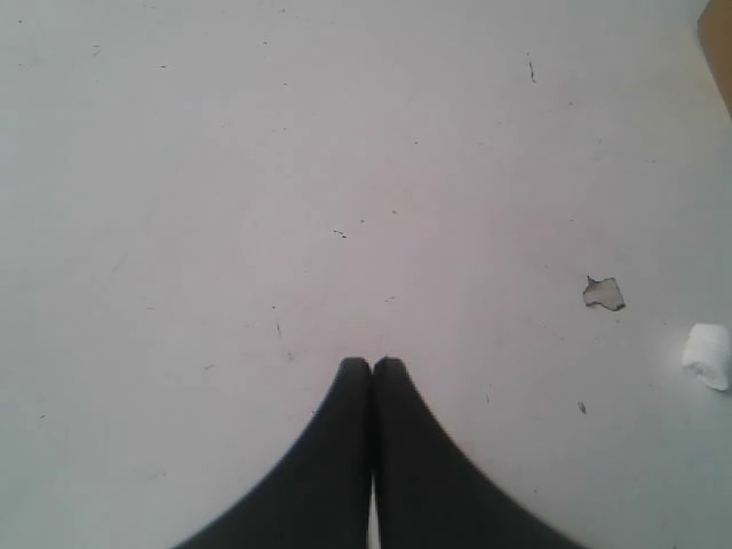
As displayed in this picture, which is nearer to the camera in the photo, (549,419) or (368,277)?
(549,419)

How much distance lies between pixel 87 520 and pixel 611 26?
0.51 m

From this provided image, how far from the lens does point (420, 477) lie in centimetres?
7.4

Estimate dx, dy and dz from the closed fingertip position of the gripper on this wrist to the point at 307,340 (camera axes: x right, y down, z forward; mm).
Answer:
(-29, 11, 144)

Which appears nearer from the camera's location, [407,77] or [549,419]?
[549,419]

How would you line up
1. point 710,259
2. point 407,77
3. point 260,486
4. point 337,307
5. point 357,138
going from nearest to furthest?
point 260,486
point 337,307
point 710,259
point 357,138
point 407,77

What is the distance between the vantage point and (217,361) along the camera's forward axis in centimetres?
25.5

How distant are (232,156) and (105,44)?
17.0cm

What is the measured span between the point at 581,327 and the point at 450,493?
23.0cm

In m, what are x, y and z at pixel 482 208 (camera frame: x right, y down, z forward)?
(0.069, -0.023, 0.329)

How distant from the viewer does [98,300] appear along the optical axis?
0.27 m

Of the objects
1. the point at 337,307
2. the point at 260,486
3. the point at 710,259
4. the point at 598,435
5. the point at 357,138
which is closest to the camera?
the point at 260,486

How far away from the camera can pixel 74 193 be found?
0.32 meters

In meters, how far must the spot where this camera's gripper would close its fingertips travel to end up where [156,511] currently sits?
0.14

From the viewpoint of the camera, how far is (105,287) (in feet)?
0.92

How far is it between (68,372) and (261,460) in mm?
96

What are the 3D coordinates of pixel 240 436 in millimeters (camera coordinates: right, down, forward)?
(-51, 78, 234)

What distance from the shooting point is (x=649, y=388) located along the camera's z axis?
10.22 inches

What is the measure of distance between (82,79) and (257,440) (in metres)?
0.30

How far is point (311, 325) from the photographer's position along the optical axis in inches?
10.60

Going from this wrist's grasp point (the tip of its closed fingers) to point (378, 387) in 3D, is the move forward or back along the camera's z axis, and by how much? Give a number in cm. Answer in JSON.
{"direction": "back", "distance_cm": 1.9}

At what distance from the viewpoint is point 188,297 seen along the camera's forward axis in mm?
277

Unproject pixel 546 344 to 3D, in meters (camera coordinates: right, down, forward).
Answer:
(0.087, 0.046, 0.272)

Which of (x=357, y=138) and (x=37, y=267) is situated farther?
(x=357, y=138)

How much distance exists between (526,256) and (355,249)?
0.09 metres

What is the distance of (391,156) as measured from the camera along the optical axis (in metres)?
0.36

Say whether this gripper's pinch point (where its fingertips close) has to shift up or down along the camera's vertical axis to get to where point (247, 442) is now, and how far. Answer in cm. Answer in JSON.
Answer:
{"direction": "down", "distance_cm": 4.8}
